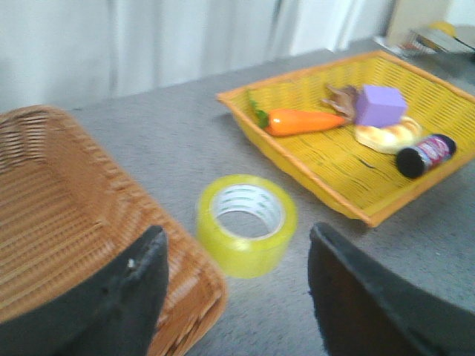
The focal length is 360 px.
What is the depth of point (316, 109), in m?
0.65
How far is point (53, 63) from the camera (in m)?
0.49
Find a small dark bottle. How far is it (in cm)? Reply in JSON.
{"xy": [424, 154], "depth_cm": 52.2}
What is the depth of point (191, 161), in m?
0.52
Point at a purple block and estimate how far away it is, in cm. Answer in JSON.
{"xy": [381, 104], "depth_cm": 57.8}
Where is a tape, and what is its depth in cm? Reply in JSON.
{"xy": [246, 222], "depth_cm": 45.5}
